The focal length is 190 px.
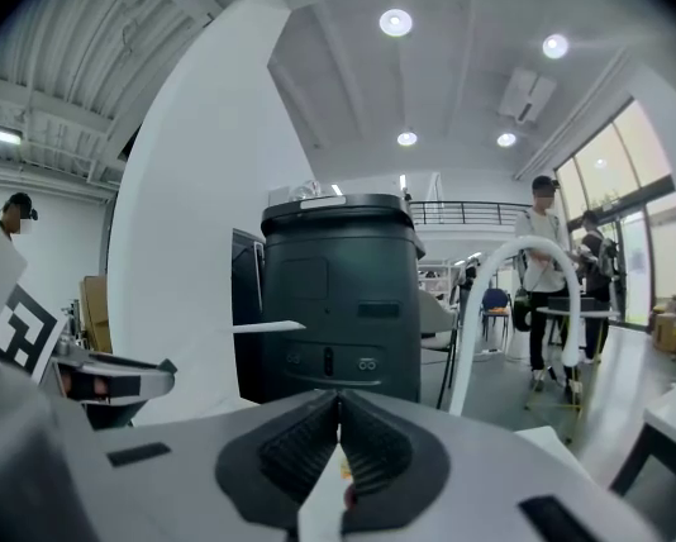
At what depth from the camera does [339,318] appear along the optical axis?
0.533m

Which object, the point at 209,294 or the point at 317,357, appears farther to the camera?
the point at 317,357

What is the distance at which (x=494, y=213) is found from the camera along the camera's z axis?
4613mm

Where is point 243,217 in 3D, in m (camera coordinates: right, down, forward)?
(-0.522, -0.307, 1.003)

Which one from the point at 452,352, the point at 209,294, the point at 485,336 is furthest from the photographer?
the point at 485,336

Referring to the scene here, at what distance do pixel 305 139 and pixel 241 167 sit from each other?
229.32 inches

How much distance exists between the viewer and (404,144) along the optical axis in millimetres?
4848

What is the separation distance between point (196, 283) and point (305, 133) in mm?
5979

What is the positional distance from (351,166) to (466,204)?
3590mm

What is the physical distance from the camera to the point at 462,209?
16.303ft

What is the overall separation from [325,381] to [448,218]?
19.657 feet

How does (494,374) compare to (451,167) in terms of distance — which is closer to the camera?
(494,374)

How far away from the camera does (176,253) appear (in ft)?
1.014

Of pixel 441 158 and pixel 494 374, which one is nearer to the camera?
pixel 494 374

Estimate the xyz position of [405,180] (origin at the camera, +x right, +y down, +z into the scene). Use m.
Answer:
(2.052, -2.819, 5.513)

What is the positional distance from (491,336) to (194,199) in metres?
3.703

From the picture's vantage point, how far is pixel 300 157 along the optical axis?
2.680 metres

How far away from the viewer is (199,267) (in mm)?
360

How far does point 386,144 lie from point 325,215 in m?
5.770

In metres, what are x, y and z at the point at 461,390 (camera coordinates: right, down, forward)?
(0.147, 0.138, 0.176)

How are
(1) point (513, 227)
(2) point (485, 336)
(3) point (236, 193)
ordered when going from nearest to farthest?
(3) point (236, 193), (2) point (485, 336), (1) point (513, 227)

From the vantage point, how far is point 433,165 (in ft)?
16.213

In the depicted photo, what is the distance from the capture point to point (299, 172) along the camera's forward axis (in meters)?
2.626
